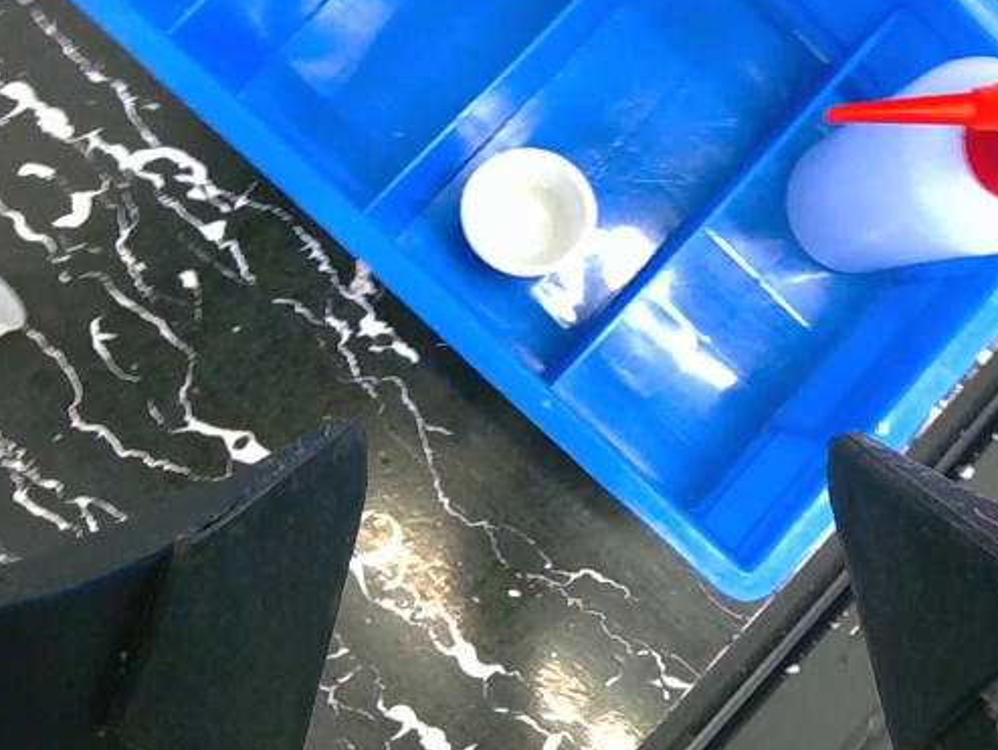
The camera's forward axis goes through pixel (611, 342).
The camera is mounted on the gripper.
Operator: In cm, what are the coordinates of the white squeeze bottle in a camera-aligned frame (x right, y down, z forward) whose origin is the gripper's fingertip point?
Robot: (9.8, -6.8, 6.9)
